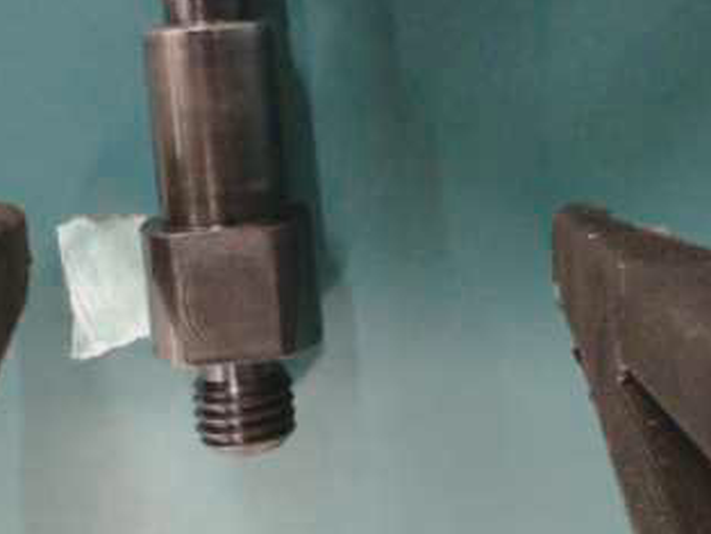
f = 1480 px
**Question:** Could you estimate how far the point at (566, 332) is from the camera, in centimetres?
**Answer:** Approximately 17.5 cm

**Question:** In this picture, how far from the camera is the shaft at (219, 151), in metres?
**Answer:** Approximately 0.157 m

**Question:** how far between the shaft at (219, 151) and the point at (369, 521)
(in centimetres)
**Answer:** Approximately 5.2 cm

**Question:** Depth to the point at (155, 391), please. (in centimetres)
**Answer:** Approximately 17.6 cm

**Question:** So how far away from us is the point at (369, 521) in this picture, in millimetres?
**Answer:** Approximately 181 mm

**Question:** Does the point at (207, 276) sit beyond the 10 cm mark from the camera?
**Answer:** Yes

